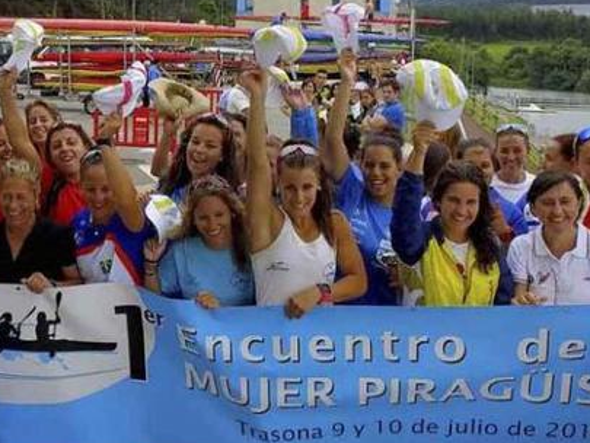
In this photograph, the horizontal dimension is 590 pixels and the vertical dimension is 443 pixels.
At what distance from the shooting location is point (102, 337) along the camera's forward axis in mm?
3403

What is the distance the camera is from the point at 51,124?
465 centimetres

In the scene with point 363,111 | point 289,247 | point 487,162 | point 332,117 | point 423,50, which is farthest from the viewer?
point 423,50

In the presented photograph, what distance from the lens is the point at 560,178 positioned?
10.9 feet

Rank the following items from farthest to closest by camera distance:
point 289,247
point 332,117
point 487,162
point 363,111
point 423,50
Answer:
point 423,50
point 363,111
point 487,162
point 332,117
point 289,247

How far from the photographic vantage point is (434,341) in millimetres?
3306

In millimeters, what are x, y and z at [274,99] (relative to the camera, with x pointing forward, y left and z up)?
(4175, 107, 629)

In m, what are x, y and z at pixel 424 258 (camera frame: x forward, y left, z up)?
(3.32, -0.50, -0.14)

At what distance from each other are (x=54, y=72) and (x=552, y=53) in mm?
54012

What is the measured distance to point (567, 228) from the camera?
131 inches

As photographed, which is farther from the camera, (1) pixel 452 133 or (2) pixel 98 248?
(1) pixel 452 133

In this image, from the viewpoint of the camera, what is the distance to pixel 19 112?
412 centimetres

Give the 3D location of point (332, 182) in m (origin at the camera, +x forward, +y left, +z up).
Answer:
(3.81, -0.17, 0.18)

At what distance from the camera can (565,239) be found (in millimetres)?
3352

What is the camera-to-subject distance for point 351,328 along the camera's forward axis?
3.29m

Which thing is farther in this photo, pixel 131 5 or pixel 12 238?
pixel 131 5

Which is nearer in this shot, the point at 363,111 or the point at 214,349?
the point at 214,349

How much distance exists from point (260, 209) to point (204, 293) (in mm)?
420

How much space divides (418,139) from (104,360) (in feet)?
5.28

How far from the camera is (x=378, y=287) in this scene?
142 inches

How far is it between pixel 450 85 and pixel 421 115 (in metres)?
0.17

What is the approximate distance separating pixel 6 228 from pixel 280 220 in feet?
3.89

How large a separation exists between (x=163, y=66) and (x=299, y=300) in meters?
25.3
